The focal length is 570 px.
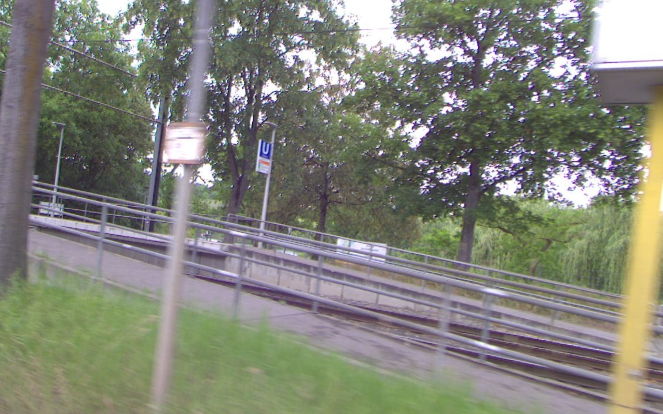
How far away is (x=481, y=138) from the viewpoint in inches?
666

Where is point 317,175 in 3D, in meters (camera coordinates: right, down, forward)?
(-0.83, -1.61, 31.16)

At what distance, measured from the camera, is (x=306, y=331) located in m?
6.15

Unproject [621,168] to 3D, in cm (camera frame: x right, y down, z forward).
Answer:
(898, -113, 1912)

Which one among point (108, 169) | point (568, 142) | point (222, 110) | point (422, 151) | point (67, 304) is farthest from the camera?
point (108, 169)

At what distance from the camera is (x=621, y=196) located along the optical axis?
2085cm

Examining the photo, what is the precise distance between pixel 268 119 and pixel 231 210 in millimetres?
4606

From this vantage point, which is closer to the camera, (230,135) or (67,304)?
(67,304)

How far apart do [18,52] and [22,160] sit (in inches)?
36.5

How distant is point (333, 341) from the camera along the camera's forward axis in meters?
5.93

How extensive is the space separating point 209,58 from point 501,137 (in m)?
14.7

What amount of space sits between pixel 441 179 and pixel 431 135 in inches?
85.2

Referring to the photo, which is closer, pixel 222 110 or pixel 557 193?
pixel 557 193

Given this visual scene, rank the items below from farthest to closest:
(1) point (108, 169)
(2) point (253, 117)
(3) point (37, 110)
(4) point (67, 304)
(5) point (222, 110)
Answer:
(1) point (108, 169), (2) point (253, 117), (5) point (222, 110), (3) point (37, 110), (4) point (67, 304)

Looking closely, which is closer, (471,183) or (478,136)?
(478,136)

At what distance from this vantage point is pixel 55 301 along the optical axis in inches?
161

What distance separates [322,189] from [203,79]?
30.0 meters

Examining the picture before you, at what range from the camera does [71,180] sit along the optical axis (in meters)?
36.4

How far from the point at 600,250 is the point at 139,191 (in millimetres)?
42534

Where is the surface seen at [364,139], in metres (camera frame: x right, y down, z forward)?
(1.20, -2.42, 22.01)

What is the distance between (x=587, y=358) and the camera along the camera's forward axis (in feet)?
34.1

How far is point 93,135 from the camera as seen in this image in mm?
33939

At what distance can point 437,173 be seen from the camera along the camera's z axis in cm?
2156
